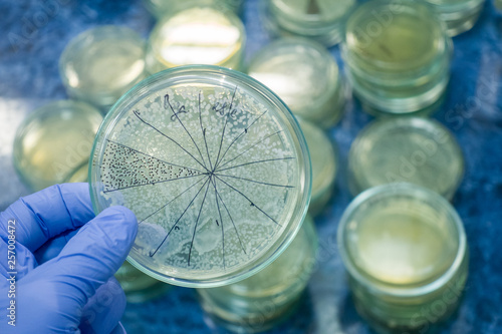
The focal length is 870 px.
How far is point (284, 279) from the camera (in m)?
0.44
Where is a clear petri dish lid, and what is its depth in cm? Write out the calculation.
Location: (204, 174)
Endpoints: (144, 81), (262, 266)
Apparent span = sqrt((262 - 144)**2 + (266 - 81)**2) = 219 px
Actual span ~ 9.3 cm
Depth = focal length * actual span / apparent span = 870 * 9.3 / 219 = 36.9 cm
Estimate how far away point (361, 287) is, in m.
0.44
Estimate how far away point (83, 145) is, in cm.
48.8
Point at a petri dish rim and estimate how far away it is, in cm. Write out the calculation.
Location: (299, 149)
Endpoints: (149, 77), (279, 254)
Apparent span = sqrt((279 - 149)**2 + (254 - 77)**2) = 220 px
Actual span ~ 9.3 cm
Depth = focal length * actual span / apparent span = 870 * 9.3 / 220 = 36.8 cm
